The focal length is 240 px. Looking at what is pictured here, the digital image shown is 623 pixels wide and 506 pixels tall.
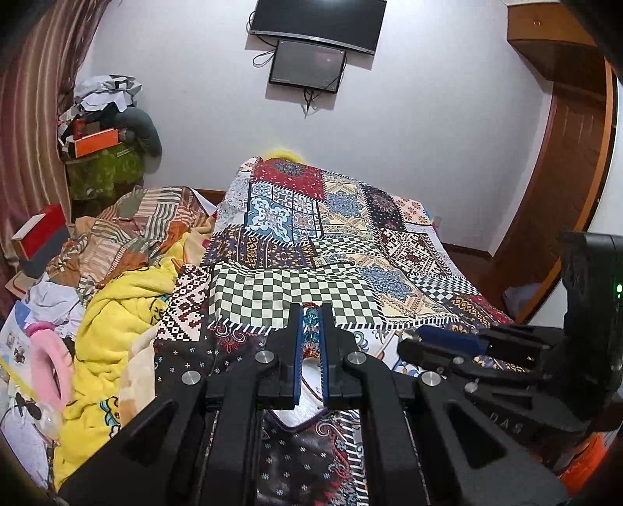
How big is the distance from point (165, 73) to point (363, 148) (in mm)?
1426

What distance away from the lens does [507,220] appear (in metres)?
1.740

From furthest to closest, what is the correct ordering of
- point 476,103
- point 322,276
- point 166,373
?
point 476,103 → point 322,276 → point 166,373

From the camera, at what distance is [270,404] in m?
0.066

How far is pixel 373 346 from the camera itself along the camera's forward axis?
0.297 m

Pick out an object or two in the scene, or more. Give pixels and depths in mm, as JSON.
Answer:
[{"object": "white back wall", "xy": [428, 116], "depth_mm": 1286}]

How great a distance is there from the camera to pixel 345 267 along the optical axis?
1.585 ft

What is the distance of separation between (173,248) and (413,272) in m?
0.640

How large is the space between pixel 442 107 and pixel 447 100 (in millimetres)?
71

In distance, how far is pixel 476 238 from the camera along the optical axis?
1918mm

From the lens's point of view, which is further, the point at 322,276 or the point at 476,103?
the point at 476,103

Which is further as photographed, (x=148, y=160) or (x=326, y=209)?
(x=148, y=160)

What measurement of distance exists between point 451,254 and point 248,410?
2.272m

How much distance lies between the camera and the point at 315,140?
1385 millimetres

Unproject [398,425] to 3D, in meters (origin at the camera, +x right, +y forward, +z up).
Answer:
(0.023, 0.048, -0.046)

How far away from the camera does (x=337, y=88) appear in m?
1.133

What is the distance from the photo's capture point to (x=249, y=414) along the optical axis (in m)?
0.053

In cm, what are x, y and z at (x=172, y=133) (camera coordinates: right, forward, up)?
(-91.8, 123.9, 77.0)
